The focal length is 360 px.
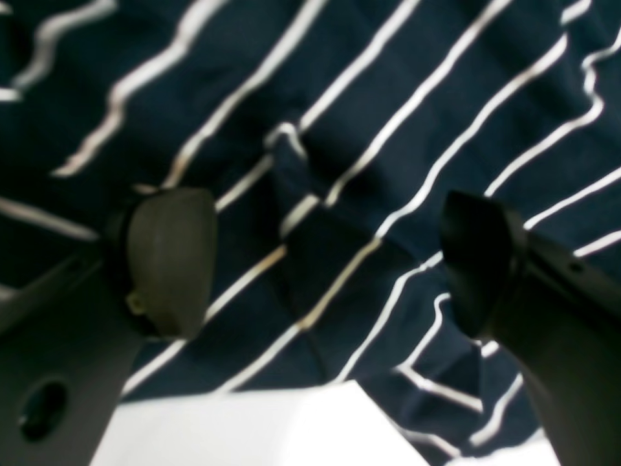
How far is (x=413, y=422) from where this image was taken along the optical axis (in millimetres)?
161

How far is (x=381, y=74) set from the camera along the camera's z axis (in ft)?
0.42

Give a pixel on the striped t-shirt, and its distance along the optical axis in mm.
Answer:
(363, 130), 129 mm

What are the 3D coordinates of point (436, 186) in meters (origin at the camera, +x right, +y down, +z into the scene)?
(0.051, -0.019, 0.140)

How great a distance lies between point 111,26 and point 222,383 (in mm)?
134

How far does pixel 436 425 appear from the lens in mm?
163

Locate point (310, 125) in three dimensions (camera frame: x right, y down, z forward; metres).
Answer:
(0.000, -0.039, 0.127)

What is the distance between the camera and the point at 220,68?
0.12 m

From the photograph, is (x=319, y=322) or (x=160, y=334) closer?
(x=160, y=334)

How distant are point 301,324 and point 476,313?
0.249ft

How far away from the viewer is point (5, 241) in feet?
0.41

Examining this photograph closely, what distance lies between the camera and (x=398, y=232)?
0.14m

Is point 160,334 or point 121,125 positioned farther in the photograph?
point 121,125

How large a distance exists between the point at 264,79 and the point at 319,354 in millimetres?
106

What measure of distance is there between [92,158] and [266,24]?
0.07 meters

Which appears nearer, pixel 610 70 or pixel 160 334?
pixel 160 334

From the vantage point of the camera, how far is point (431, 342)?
0.497 ft

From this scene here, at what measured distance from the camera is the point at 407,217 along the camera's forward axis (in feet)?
0.46
